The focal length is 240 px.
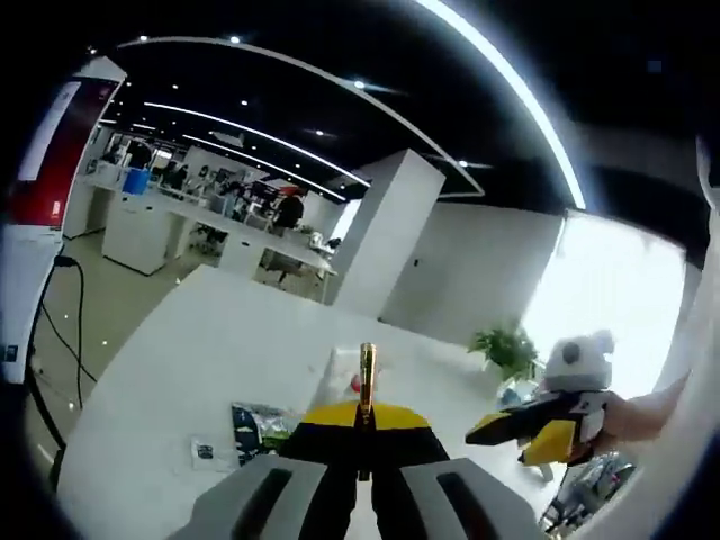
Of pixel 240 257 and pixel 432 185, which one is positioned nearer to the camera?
pixel 240 257

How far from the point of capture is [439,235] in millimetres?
3518

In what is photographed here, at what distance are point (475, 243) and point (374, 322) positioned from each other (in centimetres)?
232.9

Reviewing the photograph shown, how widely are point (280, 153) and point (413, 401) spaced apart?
5963mm

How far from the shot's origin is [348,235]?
3189 mm

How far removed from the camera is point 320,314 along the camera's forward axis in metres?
1.026

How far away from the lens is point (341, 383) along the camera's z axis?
1.181ft

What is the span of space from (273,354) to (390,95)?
274.5 centimetres

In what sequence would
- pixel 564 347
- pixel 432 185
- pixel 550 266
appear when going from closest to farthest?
pixel 564 347, pixel 550 266, pixel 432 185

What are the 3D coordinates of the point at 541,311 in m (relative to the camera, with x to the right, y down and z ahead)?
(1.821, 0.188, 2.003)

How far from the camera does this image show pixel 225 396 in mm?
352

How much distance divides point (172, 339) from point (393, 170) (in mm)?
3001

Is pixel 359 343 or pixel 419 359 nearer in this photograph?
pixel 359 343

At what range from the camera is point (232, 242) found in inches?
80.53

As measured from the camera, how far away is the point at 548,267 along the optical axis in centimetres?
205.0

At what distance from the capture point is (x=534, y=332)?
2.000m

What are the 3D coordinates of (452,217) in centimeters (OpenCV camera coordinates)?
(132.2, -117.0, 340.3)

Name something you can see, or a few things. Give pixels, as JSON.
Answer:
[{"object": "thin gold stick", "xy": [367, 370]}]
